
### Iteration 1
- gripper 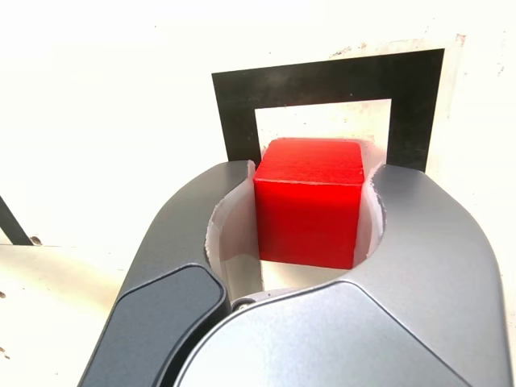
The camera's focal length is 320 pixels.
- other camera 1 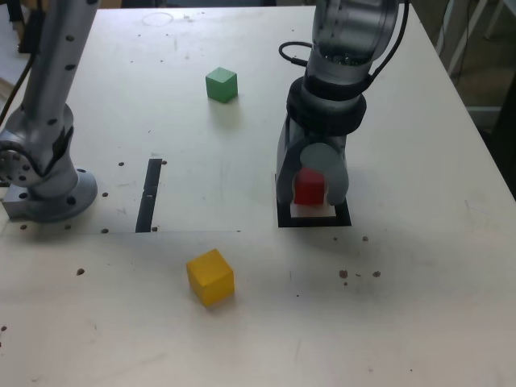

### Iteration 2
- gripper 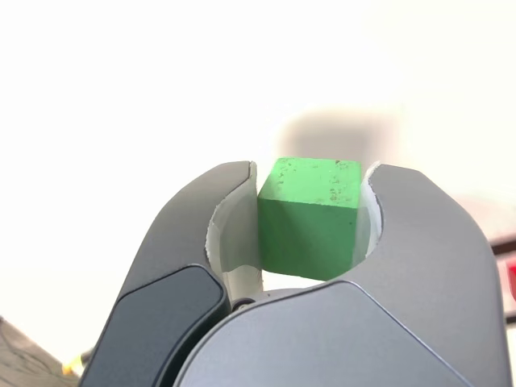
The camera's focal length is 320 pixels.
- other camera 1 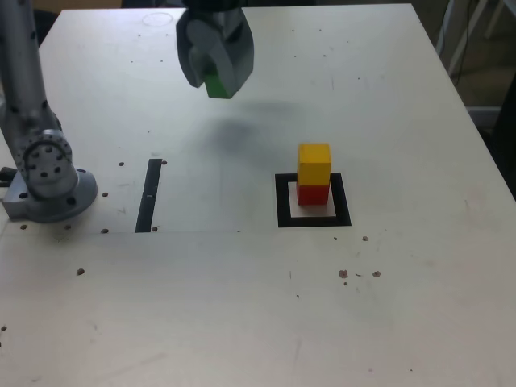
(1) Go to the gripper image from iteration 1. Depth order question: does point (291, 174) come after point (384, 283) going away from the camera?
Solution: Yep.
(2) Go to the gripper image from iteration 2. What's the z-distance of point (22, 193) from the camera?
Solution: 0.264 m.
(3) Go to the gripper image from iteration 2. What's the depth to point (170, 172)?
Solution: 0.236 m.
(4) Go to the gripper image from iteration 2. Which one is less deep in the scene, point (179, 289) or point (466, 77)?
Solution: Point (179, 289).
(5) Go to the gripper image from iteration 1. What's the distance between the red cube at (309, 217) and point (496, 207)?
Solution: 0.107 m.
